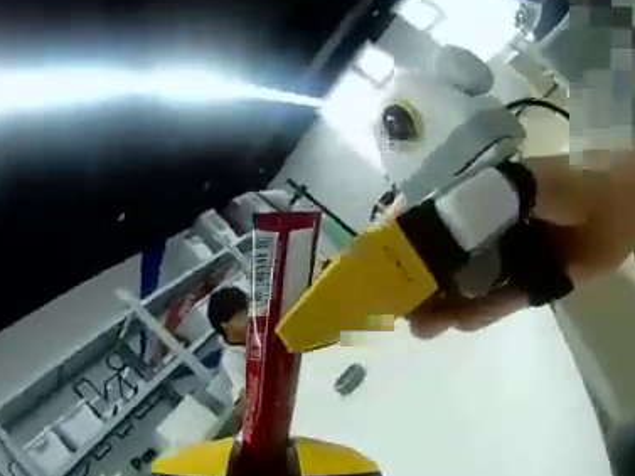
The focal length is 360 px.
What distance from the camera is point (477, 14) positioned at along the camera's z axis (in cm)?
387.7

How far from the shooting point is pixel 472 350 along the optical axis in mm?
442

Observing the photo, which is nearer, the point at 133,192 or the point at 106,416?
the point at 106,416

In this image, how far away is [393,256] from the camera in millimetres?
113

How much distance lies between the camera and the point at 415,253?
115 mm

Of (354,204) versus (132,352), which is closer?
(132,352)

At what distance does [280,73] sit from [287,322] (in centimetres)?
431.8

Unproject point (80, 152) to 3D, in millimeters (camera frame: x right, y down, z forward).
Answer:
(-1659, -667, 2077)

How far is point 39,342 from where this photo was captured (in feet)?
7.416

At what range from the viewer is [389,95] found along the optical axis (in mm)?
185

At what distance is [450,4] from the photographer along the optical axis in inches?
157.01

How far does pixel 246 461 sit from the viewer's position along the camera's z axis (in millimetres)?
93

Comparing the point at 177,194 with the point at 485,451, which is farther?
the point at 177,194

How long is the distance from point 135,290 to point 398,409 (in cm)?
358.6

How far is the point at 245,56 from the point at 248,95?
1.631 feet

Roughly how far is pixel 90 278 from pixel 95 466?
6.464 feet

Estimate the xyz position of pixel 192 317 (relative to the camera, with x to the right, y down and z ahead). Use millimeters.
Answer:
(-1140, 718, 3064)

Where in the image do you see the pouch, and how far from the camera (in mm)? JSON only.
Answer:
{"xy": [263, 407], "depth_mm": 100}
